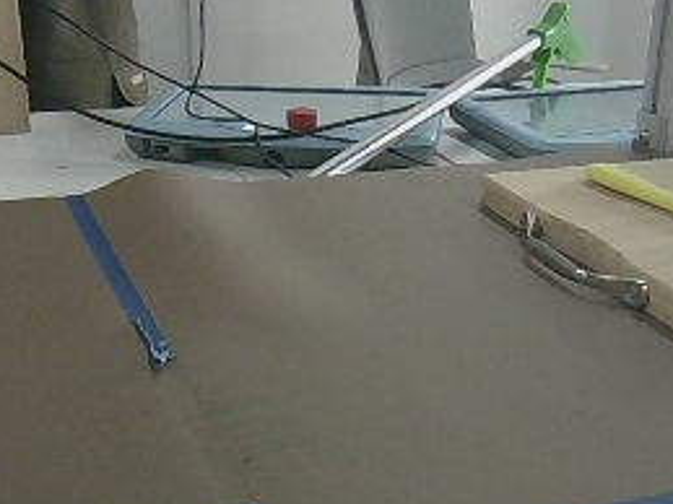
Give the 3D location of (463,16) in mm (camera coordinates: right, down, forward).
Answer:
(246, -448, 2380)

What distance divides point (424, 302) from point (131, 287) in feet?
0.44

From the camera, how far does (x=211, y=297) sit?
0.55 metres

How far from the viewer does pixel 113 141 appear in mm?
1237

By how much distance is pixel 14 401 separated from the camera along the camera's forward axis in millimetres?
446

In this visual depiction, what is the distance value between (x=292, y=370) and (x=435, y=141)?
0.71 meters

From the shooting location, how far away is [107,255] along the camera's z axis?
0.60 meters

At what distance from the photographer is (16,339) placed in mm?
501

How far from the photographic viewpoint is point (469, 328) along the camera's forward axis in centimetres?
51.2

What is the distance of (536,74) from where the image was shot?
135.8cm

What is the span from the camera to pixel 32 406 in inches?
17.37

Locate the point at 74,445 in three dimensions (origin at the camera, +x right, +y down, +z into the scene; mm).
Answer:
(-89, 66, 413)

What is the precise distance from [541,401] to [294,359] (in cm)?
10.1

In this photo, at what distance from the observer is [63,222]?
2.130 feet

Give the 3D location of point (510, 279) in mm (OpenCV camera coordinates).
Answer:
(82, 13, 571)

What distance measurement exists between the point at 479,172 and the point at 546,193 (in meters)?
0.11
